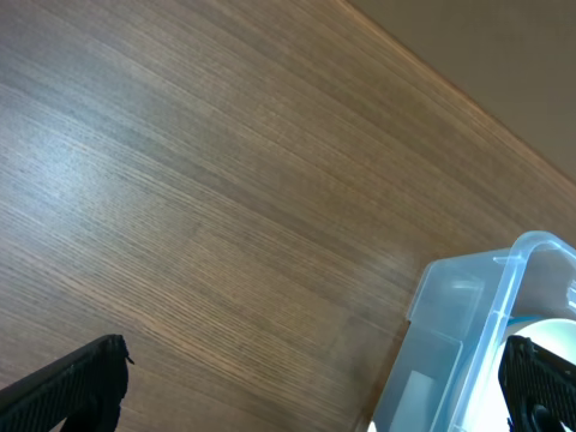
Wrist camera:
### would 5.4 inches of forward travel leave the gripper short of the container near column 535, row 281
yes

### Which side would I find the container near column 535, row 281 on relative to my fingers, left or right?
right

